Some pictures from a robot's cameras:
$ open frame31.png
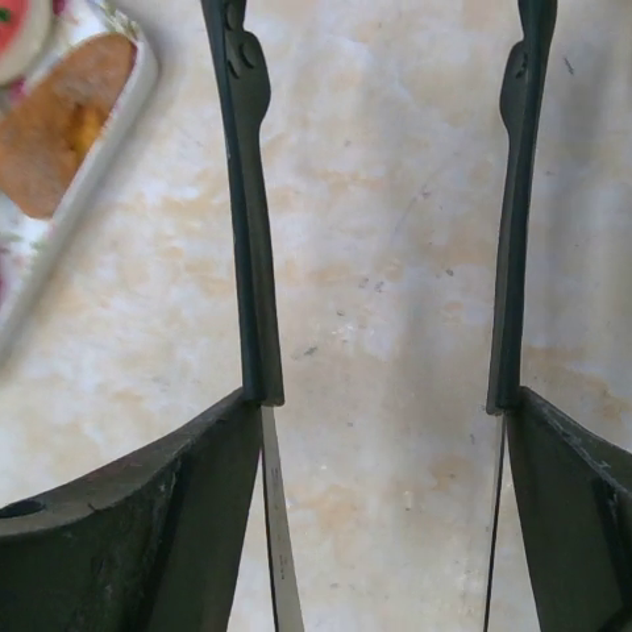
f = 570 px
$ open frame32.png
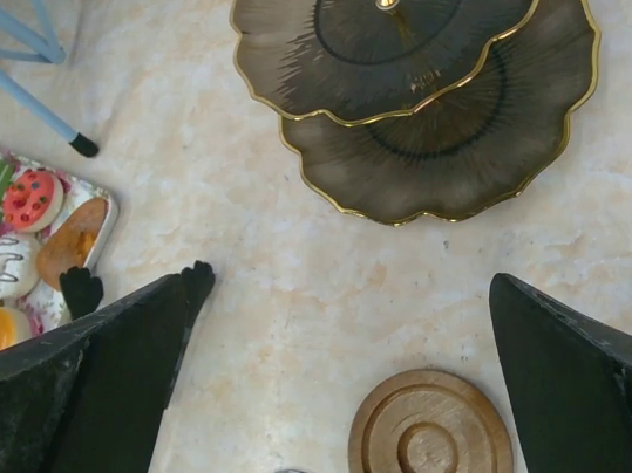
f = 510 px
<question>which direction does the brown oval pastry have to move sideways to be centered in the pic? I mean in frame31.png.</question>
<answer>right</answer>
